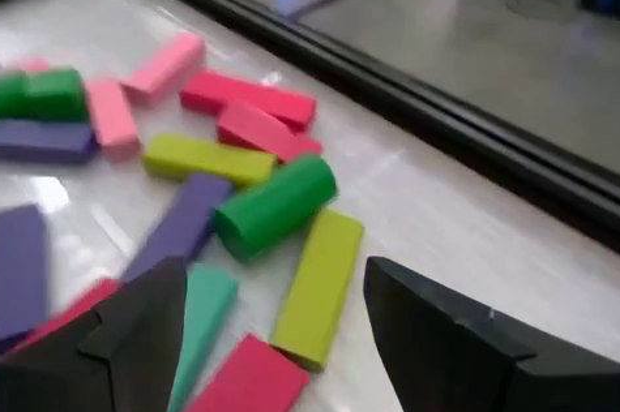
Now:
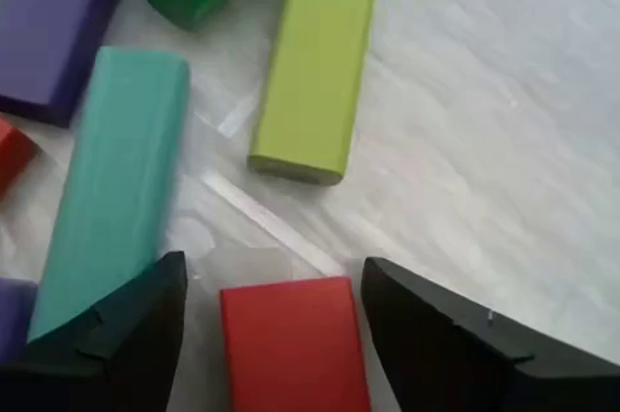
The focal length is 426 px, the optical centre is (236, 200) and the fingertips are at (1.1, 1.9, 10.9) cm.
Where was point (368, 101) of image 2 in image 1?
[349, 322]
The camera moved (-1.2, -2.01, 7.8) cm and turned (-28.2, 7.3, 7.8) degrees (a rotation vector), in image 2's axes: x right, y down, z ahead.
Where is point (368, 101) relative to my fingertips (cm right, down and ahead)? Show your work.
Same point in image 1: (349, 322)
Lens distortion: small
Without the rotation = (349, 322) rotated by (28.2, -7.3, -7.8) degrees = (292, 95)
Parallax in x = 292 − 368 = -76 px
Pixels from centre = 292 − 236 = 56 px
Depth = (focal length × move right − pixels from centre × move ahead) ÷ parallax = (426 × (-1.2) − 56 × 7.8) ÷ (-76) = (-511.2 − 436.8) ÷ (-76) = -948 ÷ (-76) = 12.5 cm
Right of the camera = (x − centre x) × depth ÷ focal length = (368 − 236) × 12.5 ÷ 426 = 3.9 cm
Down from the camera = (y − centre y) × depth ÷ focal length = (101 − 200) × 12.5 ÷ 426 = -2.9 cm
From the fingertips = (right, down, depth) − fingertips = (3.9, -2.9, 12.5) − (1.1, 1.9, 10.9) = (2.8, -4.8, 1.6) cm
Between the fingers? no
